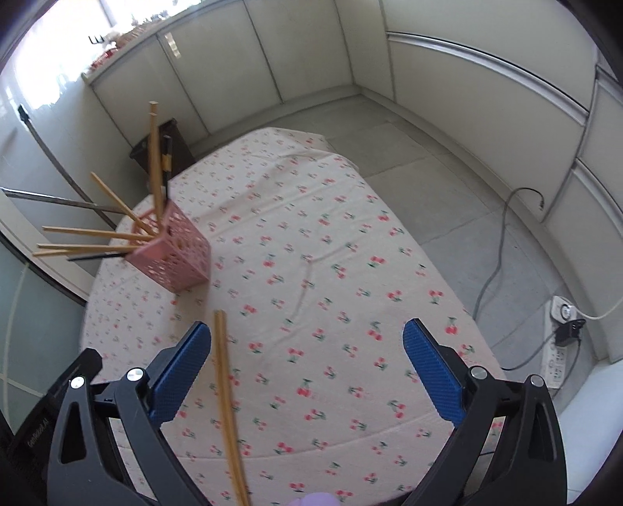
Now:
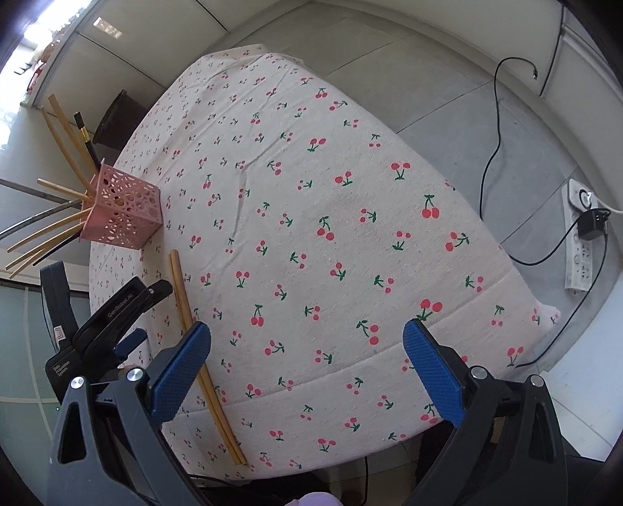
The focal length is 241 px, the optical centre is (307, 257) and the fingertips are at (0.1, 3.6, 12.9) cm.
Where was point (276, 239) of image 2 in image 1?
[333, 330]
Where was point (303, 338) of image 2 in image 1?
[343, 410]
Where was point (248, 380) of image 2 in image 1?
[280, 439]
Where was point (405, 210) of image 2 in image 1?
[434, 326]
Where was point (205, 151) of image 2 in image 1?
[270, 230]
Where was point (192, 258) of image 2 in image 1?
[243, 324]
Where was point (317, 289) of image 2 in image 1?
[362, 374]
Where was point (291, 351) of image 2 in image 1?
[330, 419]
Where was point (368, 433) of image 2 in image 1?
[382, 485]
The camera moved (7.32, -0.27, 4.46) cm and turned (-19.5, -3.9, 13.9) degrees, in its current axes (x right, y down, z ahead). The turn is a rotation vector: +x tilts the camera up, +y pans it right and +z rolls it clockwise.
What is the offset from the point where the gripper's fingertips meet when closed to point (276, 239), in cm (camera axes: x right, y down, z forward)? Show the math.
In image 1: (333, 330)
Lens distortion: small
With the camera's turn undone = (333, 330) rotated by (19.5, 3.9, -13.9) degrees = (355, 237)
Parallax in x = 355 - 276 = 79 px
Pixels from centre = 355 - 307 = 48 px
Depth = (focal length * move right - pixels from centre * move ahead) / parallax = (241 * 7.32 - 48 * 4.46) / 79 = (1764.12 - 214.08) / 79 = 1550.04 / 79 = 19.6 cm
Right of the camera = (x - centre x) * depth / focal length = (276 - 307) * 19.6 / 241 = -2.5 cm
Down from the camera = (y - centre y) * depth / focal length = (239 - 257) * 19.6 / 241 = -1.5 cm
Offset = (right, down, depth) - fingertips = (-2.5, -1.5, 19.6) - (0.1, 3.6, 12.9) = (-2.6, -5.1, 6.7) cm
Between the fingers? no
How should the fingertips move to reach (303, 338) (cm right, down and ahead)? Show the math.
In image 1: (343, 410)
Lens distortion: too large to triangulate
Depth ~ 16.8 cm
Right of the camera ~ -0.3 cm
Down from the camera ~ 5.9 cm
Offset = (right, down, depth) - fingertips = (-0.3, 5.9, 16.8) - (0.1, 3.6, 12.9) = (-0.4, 2.3, 3.9) cm
Between the fingers? no
